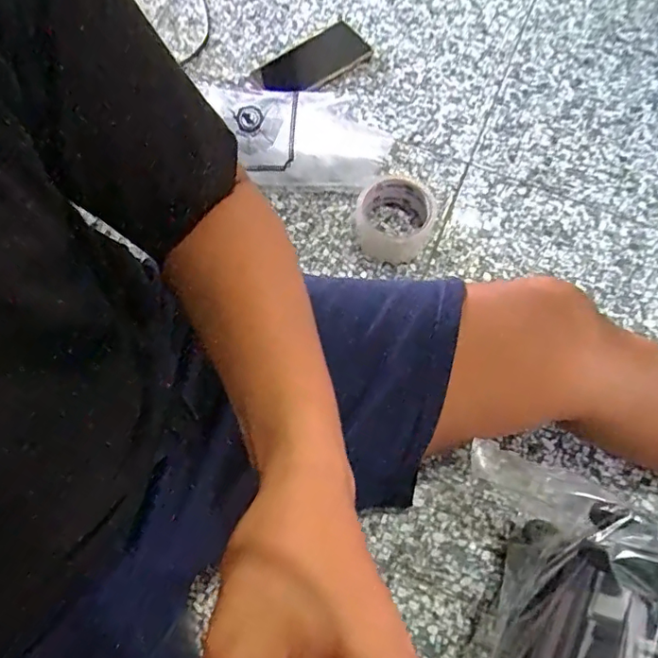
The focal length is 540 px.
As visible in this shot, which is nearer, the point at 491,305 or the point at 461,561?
the point at 491,305

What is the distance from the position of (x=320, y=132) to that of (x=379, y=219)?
131 mm

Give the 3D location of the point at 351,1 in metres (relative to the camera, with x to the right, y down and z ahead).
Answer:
(0.033, -0.485, 0.831)

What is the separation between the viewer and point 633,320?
0.63 metres

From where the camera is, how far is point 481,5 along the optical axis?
822 mm

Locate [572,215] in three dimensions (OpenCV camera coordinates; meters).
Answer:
(0.304, -0.141, 0.685)

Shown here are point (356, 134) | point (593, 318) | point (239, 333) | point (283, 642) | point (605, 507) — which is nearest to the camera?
point (283, 642)

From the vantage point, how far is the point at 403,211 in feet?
2.20

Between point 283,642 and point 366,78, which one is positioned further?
point 366,78

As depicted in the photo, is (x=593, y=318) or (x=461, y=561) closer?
(x=593, y=318)

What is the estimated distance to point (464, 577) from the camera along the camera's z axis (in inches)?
20.91

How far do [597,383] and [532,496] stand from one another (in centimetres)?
16.1

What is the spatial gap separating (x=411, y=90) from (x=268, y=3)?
0.872 feet

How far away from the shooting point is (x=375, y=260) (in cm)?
65.8

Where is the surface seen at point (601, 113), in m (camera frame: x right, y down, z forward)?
(0.360, -0.282, 0.730)

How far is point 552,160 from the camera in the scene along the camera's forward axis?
712 millimetres

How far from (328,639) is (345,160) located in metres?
0.57

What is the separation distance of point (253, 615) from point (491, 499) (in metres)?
0.43

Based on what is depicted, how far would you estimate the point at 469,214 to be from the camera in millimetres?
678

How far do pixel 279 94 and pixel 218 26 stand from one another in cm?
21.0

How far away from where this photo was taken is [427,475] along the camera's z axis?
1.873ft

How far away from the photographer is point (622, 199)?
0.69m

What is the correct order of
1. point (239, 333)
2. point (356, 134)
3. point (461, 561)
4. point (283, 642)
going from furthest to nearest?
point (356, 134) → point (461, 561) → point (239, 333) → point (283, 642)
